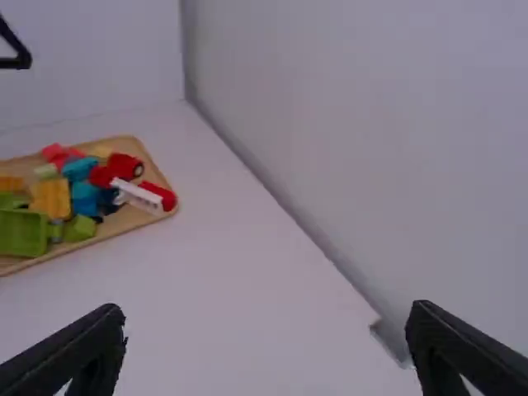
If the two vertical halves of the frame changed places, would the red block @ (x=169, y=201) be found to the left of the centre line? no
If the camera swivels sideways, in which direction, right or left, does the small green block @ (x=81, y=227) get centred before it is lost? left
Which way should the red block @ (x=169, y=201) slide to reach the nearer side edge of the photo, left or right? left
